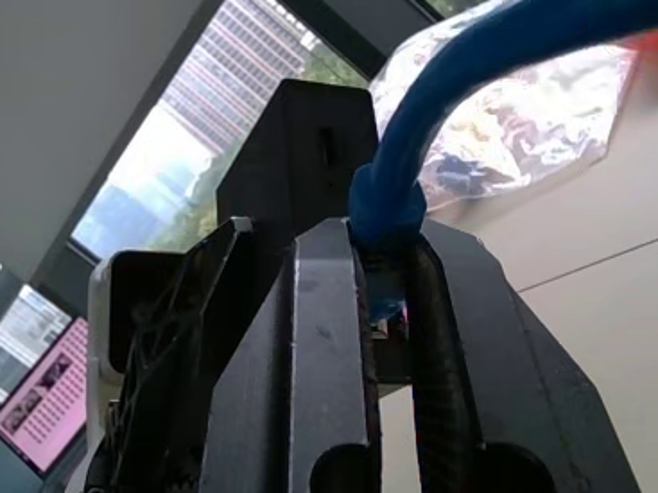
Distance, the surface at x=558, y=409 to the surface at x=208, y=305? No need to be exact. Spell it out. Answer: Nine centimetres
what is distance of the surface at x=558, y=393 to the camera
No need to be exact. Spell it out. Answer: Seven centimetres
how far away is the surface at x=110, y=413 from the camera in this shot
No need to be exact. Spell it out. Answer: Nineteen centimetres
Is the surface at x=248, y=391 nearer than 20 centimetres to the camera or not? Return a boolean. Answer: True
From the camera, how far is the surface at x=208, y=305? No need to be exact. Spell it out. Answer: Fifteen centimetres
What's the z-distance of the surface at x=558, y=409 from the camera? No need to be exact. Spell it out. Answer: Seven centimetres
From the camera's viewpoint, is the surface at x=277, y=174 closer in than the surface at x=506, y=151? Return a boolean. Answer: True
